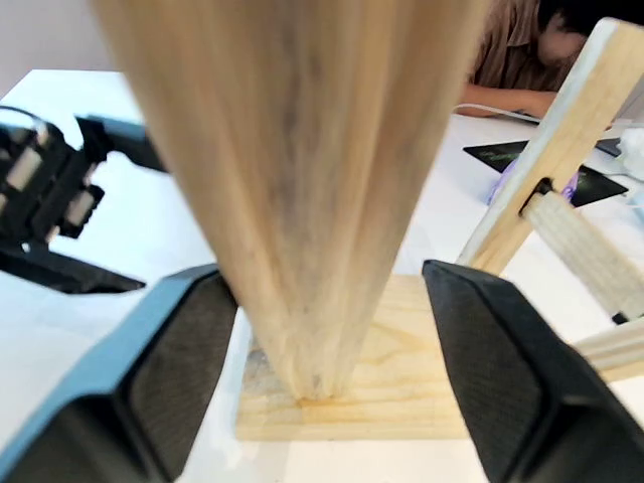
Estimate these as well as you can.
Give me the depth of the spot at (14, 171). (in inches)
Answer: Approximately 5.8 in
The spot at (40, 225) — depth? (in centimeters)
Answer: Approximately 16.3 cm
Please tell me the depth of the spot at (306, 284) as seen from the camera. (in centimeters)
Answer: Approximately 8.2 cm
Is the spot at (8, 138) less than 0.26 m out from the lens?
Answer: Yes
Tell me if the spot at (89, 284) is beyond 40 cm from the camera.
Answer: No
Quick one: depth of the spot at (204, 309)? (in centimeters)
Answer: Approximately 7.0 cm
